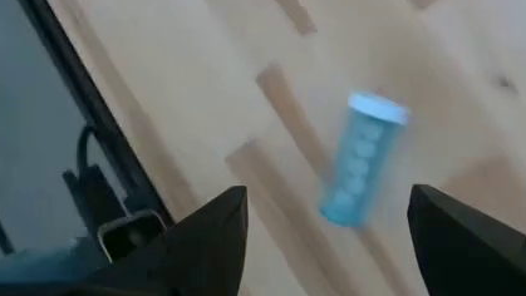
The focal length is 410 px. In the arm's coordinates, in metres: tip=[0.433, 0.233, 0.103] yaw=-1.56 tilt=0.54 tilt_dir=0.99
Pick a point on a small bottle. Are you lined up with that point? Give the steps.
Small bottle: at (378, 114)
Going straight down, the gripper lands at: (405, 158)
Gap right in the image ≈ -0.007 m
Gap up in the image ≈ 0.021 m
Image right, in the arm's axes = (cos(yaw), sin(yaw)) = (cos(-1.56), sin(-1.56)) = (0.011, -1.000)
Image up, in the arm's axes = (-sin(yaw), cos(yaw)) = (1.000, 0.011)
Move = gap right × image right + gap up × image up = -0.007 × (0.011, -1.000) + 0.021 × (1.000, 0.011) = (0.021, 0.007) m
New position = tip + move = (0.433, 0.233) + (0.021, 0.007) = (0.454, 0.240) m
Length of the move = √(0.021² + 0.007²) = 0.022 m
Lined up (within 0.02 m)? 0.022 ≥ 0.02, so no
